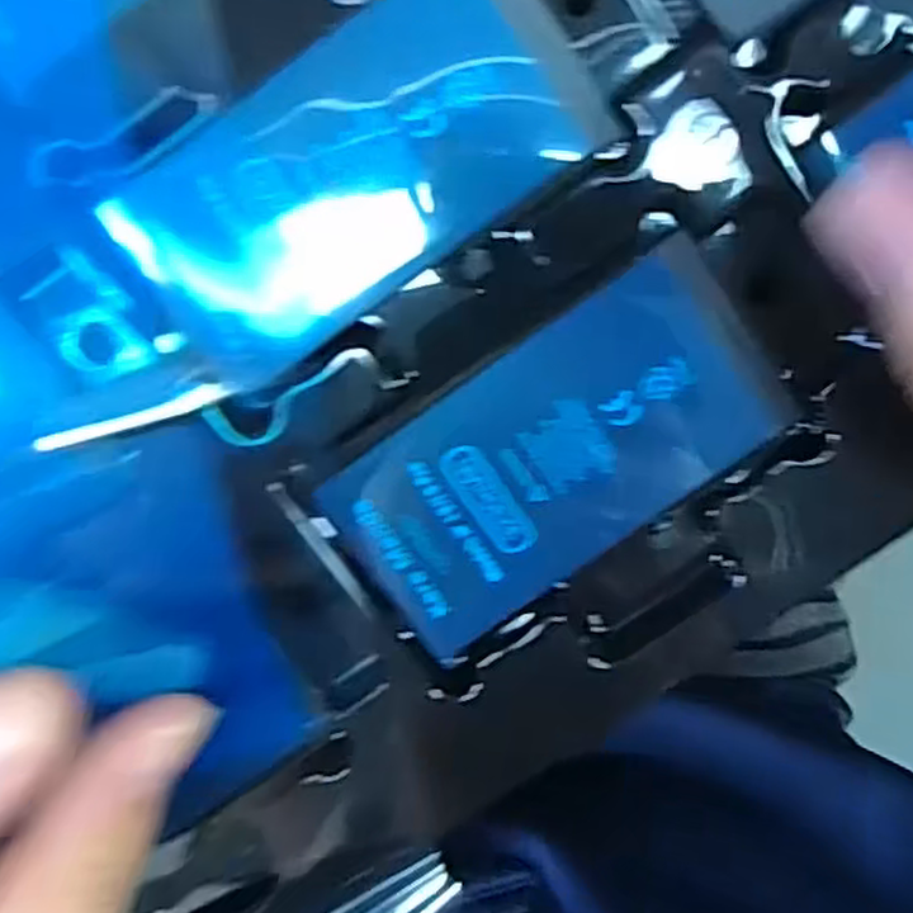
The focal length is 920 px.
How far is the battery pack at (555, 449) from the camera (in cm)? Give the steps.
Edges: (372, 581), (741, 323)
Real size ≈ 8.5 cm
Size in the image = sqrt((741 - 372)^2 + (581 - 323)^2) = 450 px
Depth = focal length * real size / size in the image = 920 * 8.5 / 450 = 17.4 cm
